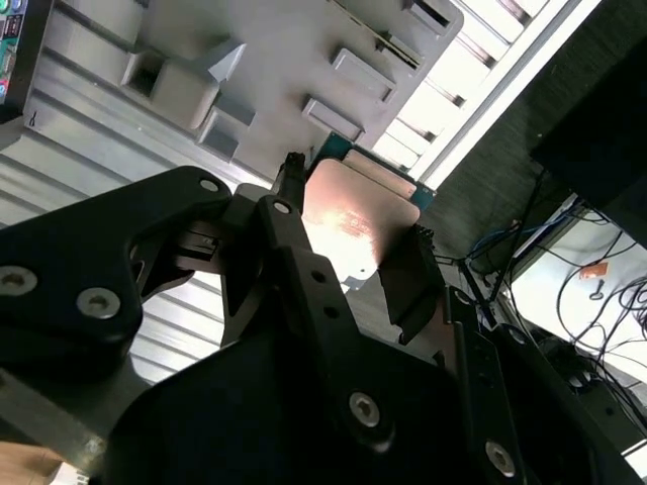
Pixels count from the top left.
(1) point 604,146 further than 600 mm from cam
Reply YES or NO.
Solution: YES.
(2) If you measured from the camera, would point 589,275 or point 344,299 be closer?
Solution: Point 344,299.
(3) From where this photo was taken, how far away is point 541,79? A rough figure will do.
Solution: 1153 mm.
(4) Depth comparison between point 453,337 and point 604,162: which is farther?
Solution: Point 604,162.
(5) What distance separates point 23,130 from the camera? A rough figure will do.
Solution: 367 mm.
(6) How far from point 604,146 is point 541,79? A rough figure will do.
Solution: 268 mm.
